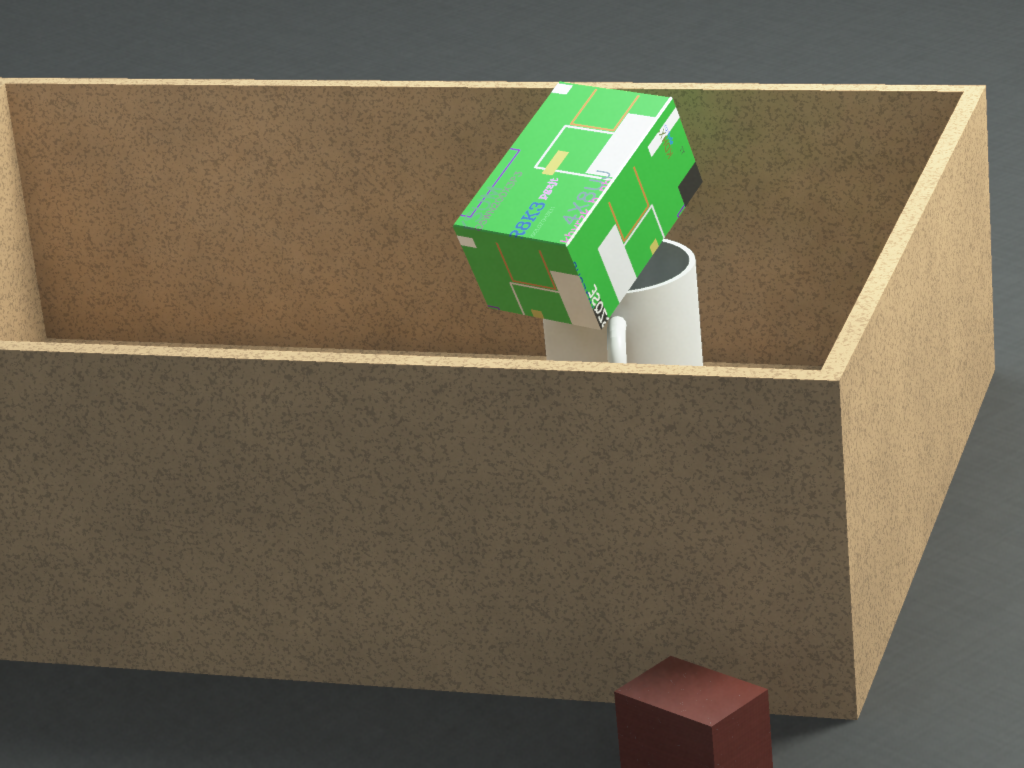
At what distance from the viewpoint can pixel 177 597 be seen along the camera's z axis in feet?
4.961

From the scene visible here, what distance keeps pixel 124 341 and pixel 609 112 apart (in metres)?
0.402

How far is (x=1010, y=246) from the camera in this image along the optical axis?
1.945 m

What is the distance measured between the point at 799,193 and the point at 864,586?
1.245 ft

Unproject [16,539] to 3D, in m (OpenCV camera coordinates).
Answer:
(-0.243, 0.076, 1.526)

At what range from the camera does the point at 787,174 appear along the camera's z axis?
1.752 metres

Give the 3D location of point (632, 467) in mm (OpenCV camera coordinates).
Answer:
(54, 38, 1408)

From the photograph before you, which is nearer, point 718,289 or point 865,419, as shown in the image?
point 865,419

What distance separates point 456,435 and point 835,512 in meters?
0.178

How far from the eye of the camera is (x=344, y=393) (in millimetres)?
1437

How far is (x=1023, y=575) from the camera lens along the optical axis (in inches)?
60.73

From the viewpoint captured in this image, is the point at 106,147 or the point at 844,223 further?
the point at 106,147

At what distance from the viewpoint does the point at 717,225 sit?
1777 millimetres

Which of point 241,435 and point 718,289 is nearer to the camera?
point 241,435

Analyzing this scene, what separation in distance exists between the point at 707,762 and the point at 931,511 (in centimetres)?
29.1

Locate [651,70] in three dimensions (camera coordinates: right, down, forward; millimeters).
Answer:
(105, -235, 2336)

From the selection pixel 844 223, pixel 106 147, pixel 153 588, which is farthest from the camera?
pixel 106 147

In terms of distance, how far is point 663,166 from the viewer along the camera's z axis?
5.496ft

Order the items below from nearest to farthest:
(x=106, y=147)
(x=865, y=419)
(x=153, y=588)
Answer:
(x=865, y=419) < (x=153, y=588) < (x=106, y=147)

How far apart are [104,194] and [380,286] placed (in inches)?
7.09

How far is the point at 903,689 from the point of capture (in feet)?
4.756

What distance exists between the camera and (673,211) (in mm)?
1692

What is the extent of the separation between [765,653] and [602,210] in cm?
30.5
